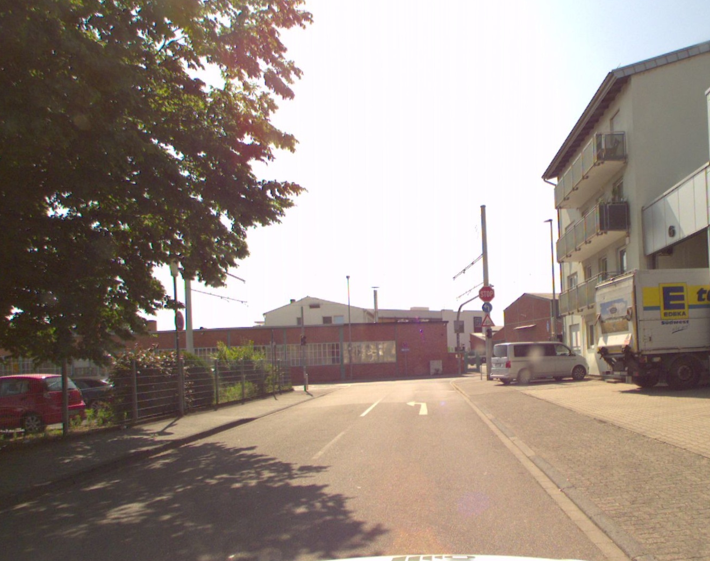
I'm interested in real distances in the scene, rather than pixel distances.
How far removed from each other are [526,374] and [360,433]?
580 inches

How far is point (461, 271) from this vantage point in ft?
113

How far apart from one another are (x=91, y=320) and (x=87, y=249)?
1605 mm

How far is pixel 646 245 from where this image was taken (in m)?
18.8

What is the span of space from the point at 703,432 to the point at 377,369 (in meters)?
41.4

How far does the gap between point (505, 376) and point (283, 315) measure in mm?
46142

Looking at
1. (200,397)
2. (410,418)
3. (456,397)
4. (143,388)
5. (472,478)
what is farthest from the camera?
(456,397)

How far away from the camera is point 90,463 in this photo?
854 centimetres

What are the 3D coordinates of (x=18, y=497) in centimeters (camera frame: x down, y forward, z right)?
(266, 670, -406)

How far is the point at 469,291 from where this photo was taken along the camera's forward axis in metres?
33.4

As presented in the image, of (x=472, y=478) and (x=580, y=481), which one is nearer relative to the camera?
(x=580, y=481)

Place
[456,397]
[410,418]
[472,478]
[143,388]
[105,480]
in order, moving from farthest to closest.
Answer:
1. [456,397]
2. [143,388]
3. [410,418]
4. [105,480]
5. [472,478]

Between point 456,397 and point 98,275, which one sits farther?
point 456,397

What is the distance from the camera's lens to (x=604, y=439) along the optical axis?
7.80 metres

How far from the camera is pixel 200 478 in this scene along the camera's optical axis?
7.13 metres

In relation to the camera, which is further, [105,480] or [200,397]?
[200,397]

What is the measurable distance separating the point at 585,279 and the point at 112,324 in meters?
21.2

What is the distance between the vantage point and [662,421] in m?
8.69

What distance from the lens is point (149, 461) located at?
9154 mm

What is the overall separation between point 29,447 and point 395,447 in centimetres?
657

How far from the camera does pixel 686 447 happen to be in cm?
650

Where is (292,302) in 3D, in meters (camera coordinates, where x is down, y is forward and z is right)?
(3.07, 69.95, -7.62)

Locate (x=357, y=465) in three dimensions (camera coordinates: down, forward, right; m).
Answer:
(2.64, 7.32, 0.05)
